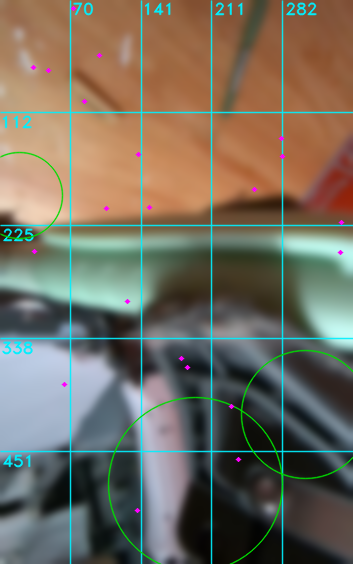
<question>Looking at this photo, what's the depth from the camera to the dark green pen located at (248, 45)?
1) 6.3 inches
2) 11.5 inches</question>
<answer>2</answer>
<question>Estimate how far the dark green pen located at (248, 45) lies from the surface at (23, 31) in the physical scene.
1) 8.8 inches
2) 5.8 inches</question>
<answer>1</answer>
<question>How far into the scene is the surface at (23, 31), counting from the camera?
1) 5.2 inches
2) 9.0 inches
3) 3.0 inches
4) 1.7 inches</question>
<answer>2</answer>
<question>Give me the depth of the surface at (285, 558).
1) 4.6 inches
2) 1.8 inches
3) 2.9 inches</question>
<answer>3</answer>
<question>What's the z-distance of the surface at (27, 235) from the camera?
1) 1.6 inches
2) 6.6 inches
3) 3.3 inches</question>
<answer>3</answer>
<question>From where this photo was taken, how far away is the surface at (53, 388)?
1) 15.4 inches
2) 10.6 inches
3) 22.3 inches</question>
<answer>3</answer>
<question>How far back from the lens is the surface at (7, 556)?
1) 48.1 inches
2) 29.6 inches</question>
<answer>2</answer>
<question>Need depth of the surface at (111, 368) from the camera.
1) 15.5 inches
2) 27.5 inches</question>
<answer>1</answer>
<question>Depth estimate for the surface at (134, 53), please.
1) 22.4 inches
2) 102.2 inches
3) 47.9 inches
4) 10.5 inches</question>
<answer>4</answer>
